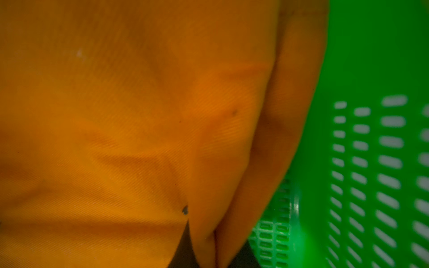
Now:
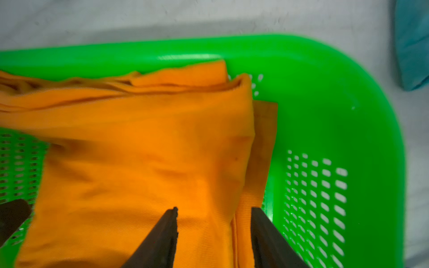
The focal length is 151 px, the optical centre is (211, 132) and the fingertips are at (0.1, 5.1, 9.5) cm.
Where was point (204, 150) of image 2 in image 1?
[174, 107]
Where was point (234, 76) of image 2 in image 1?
out of view
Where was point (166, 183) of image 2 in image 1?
[121, 176]
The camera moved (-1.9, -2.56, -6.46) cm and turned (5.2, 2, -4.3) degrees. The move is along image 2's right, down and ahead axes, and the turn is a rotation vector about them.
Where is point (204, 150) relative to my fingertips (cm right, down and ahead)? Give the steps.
Match in image 1: (174, 107)
Lens distortion: small
With the camera's turn undone = (174, 107) rotated by (-5.2, -2, 4.3) degrees = (170, 118)
Shift in x = 170 - 204 = -34 px
Pixels from centre = 170 - 211 = -41 px
Depth = (focal length * move right - pixels from centre * move ahead) / shift = (151 * (-1.9) - (-41) * (-6.46)) / (-34) = (-286.9 - 264.86) / (-34) = -551.76 / (-34) = 16.2 cm
Right of the camera = (x - centre x) * depth / focal length = (204 - 211) * 16.2 / 151 = -0.8 cm
Down from the camera = (y - centre y) * depth / focal length = (150 - 132) * 16.2 / 151 = 1.9 cm
Offset = (right, down, depth) - fingertips = (-0.8, 1.9, 16.2) - (0.1, 5.1, 9.5) = (-0.9, -3.2, 6.7) cm
Between the fingers? no
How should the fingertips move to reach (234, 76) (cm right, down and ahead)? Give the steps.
Match in image 1: out of view, so can't triangulate
Estimated depth ≈ 12.3 cm
Right of the camera ≈ 1.9 cm
Down from the camera ≈ -4.3 cm
Offset = (right, down, depth) - fingertips = (1.9, -4.3, 12.3) - (0.1, 5.1, 9.5) = (1.8, -9.4, 2.8) cm
Between the fingers? no
